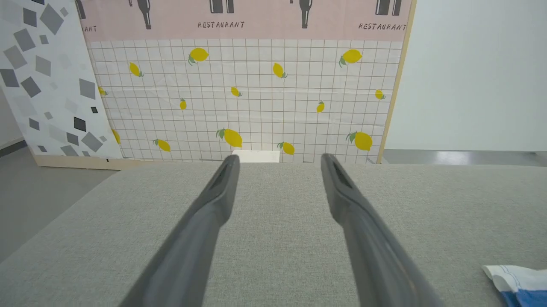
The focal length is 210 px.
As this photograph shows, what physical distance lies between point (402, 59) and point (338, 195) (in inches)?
35.80

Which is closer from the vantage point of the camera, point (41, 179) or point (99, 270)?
point (99, 270)

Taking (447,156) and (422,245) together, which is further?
(447,156)

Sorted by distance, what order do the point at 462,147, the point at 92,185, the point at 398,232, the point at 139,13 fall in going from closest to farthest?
the point at 398,232, the point at 139,13, the point at 92,185, the point at 462,147

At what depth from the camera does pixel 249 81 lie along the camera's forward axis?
850 mm

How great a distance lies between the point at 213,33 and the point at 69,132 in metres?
0.893

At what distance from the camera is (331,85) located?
84.0 centimetres

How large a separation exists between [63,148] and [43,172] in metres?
0.211

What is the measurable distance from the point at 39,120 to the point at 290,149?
1240 mm

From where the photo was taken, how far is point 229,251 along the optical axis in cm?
25.2

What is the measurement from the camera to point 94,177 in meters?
1.051

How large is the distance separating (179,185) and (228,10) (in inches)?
26.33

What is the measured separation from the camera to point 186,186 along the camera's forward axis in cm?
37.9

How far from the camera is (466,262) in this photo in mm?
228

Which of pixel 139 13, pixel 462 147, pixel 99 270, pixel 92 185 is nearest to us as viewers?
pixel 99 270

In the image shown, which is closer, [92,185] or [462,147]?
[92,185]

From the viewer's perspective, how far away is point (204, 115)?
3.029 ft

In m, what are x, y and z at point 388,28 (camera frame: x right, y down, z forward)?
(0.426, -0.427, 0.746)

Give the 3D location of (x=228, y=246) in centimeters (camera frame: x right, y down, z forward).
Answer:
(-5.2, 12.5, 25.8)

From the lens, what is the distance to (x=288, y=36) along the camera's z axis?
775 mm

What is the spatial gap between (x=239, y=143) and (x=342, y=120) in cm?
47.0

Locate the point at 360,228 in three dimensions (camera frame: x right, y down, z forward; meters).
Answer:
(0.032, 0.030, 0.074)

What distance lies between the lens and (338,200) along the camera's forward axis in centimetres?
9.1
